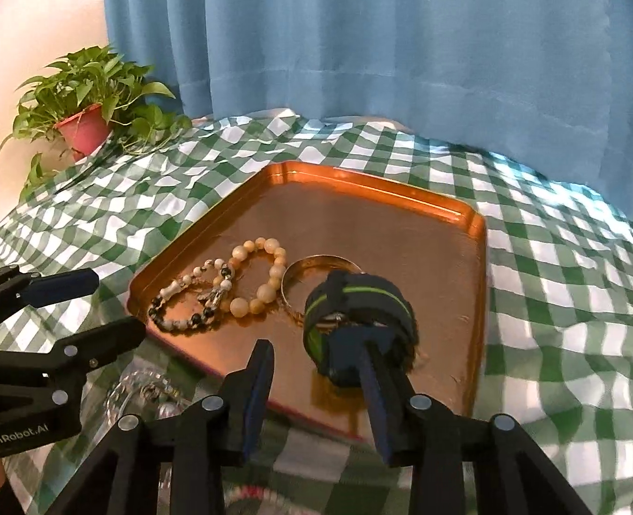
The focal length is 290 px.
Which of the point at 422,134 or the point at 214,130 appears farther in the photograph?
the point at 214,130

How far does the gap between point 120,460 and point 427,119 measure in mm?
489

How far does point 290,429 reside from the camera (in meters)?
0.129

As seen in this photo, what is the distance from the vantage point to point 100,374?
14.9cm

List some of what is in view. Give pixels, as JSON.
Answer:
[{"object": "leafy plant", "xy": [98, 80]}, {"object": "red pot", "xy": [83, 130]}]

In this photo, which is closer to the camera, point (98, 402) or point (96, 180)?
point (98, 402)

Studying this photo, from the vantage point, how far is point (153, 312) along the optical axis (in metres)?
0.187

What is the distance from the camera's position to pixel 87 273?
0.148 m

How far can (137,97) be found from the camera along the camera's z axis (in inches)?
18.09

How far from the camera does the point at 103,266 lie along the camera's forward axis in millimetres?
227

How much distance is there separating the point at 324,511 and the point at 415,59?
1.710 feet

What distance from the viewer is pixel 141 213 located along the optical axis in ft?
0.949

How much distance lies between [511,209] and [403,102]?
264 mm

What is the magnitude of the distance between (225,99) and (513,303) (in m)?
0.589

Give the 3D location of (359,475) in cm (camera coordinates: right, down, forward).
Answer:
(2.1, 10.6, 11.0)

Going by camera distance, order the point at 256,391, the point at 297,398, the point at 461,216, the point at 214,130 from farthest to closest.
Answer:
the point at 214,130 → the point at 461,216 → the point at 297,398 → the point at 256,391

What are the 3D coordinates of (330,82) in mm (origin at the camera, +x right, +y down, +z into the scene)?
(24, -305, 436)

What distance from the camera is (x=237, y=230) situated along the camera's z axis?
0.891 feet
